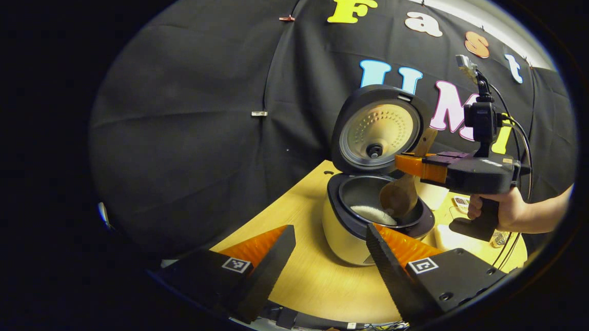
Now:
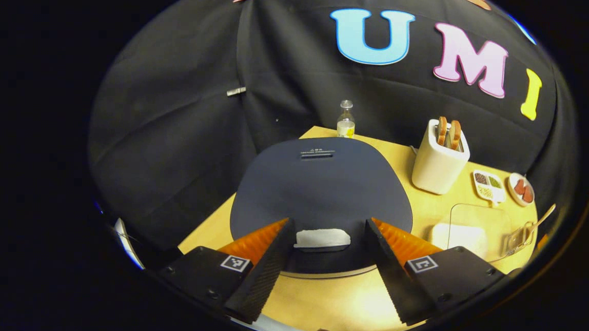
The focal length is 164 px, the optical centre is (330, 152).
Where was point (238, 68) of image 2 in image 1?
[265, 92]
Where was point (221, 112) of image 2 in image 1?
[242, 130]
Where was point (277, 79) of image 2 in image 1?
[299, 113]
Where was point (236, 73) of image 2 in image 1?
[262, 96]
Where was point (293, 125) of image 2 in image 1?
[301, 158]
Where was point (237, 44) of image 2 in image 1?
[270, 70]
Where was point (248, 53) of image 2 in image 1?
[278, 81]
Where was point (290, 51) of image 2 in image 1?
[318, 90]
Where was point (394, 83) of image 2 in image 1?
hidden
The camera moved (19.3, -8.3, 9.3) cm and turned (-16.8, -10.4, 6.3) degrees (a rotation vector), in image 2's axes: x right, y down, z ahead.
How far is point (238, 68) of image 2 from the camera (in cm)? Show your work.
Same point in image 1: (265, 92)
Lens distortion: too large to triangulate
Depth ~ 62.8 cm
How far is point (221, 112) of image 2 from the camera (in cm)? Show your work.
Same point in image 1: (242, 130)
Lens distortion: too large to triangulate
Depth ~ 65.6 cm
